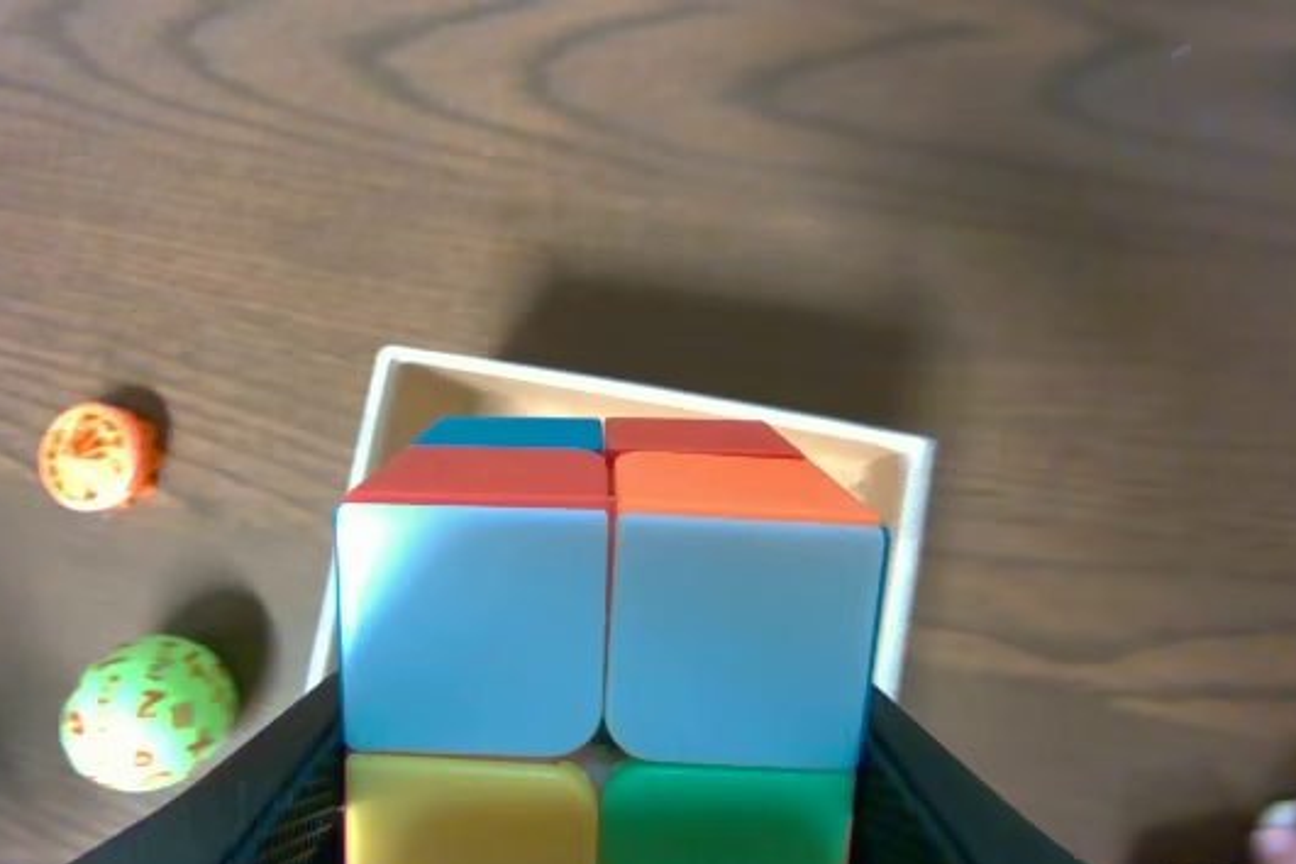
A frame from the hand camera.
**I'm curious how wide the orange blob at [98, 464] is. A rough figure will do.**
Maybe 0.06 m.

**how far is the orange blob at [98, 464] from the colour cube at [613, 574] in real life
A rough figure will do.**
Straight line: 0.39 m.

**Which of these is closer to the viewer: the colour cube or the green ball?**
Going with the colour cube.

